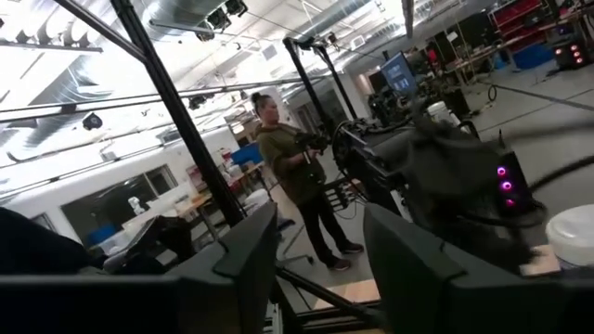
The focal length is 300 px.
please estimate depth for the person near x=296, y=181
About 8.0 feet.
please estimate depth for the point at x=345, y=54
About 16.8 feet.
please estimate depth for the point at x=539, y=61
About 16.8 feet.
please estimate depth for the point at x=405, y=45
About 16.8 feet.
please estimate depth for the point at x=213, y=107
About 16.6 feet.
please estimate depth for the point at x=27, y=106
About 9.4 feet.
